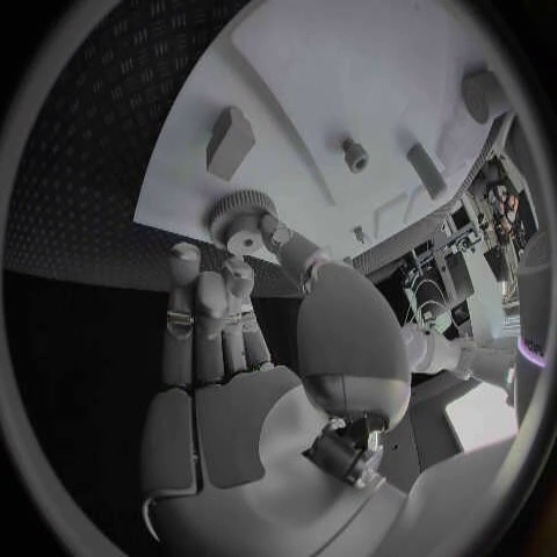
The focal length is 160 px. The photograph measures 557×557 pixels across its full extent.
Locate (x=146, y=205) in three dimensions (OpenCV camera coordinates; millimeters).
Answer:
(-92, -42, 86)

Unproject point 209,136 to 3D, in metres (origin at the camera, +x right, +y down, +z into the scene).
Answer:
(-0.035, -0.061, 0.067)

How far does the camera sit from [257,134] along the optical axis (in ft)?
0.244

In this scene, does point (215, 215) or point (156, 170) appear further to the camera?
point (215, 215)

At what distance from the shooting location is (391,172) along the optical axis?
10.7cm

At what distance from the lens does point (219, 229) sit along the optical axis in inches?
4.75

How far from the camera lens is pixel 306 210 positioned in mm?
150

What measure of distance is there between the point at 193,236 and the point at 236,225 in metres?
0.049

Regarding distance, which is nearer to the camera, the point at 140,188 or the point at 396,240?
the point at 140,188

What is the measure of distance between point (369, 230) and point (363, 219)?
52 mm

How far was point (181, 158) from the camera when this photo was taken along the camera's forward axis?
0.071 metres

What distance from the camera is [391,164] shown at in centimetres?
9.7

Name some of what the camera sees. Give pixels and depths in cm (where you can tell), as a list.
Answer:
- board (348,70)
- toothed grey gear (238,216): 11.7 cm

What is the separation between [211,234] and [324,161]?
97mm

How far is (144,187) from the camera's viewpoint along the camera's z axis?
0.074 meters

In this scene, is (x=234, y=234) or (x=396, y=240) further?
(x=396, y=240)

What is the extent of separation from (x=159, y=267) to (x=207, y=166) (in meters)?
0.147

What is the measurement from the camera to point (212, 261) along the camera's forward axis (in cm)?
18.8
